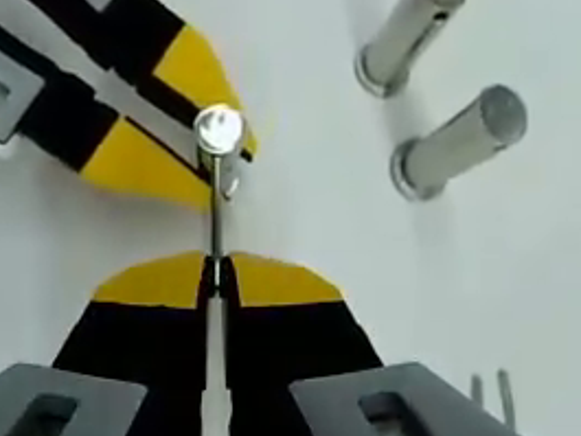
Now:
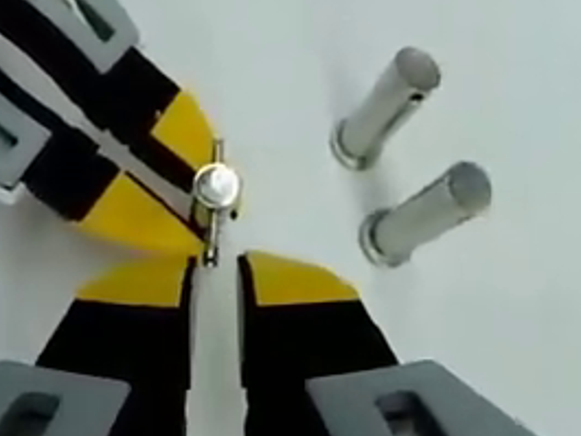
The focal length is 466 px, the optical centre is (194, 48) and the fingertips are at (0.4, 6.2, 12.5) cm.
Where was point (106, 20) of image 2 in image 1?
out of view
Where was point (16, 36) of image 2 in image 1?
out of view
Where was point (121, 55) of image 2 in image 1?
out of view
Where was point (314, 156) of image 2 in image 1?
[338, 83]
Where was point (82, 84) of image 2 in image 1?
[81, 24]
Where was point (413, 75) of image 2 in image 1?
out of view
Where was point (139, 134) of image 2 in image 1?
[143, 74]
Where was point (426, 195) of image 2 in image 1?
[458, 122]
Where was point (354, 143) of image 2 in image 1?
[378, 69]
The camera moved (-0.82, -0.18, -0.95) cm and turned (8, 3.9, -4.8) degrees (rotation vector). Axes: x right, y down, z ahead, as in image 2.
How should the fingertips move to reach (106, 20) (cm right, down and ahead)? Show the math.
Same point in image 1: out of view, so can't triangulate
Estimated depth ≈ 15.0 cm
Right of the camera = (x - centre x) × depth / focal length = (106 - 194) × 15.0 / 466 = -2.8 cm
Down from the camera = (y - centre y) × depth / focal length = (20 - 48) × 15.0 / 466 = -0.9 cm
From the fingertips = (right, down, depth) - fingertips = (-2.8, -0.9, 15.0) - (0.4, 6.2, 12.5) = (-3.2, -7.1, 2.5) cm
Would the fingertips close on that exact spot? no
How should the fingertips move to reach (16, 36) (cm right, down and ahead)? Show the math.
Same point in image 1: out of view, so can't triangulate
Estimated depth ≈ 14.5 cm
Right of the camera ≈ -5.8 cm
Down from the camera ≈ -0.4 cm
From the fingertips = (right, down, depth) - fingertips = (-5.8, -0.4, 14.5) - (0.4, 6.2, 12.5) = (-6.2, -6.6, 2.0) cm
Would the fingertips close on that exact spot? no
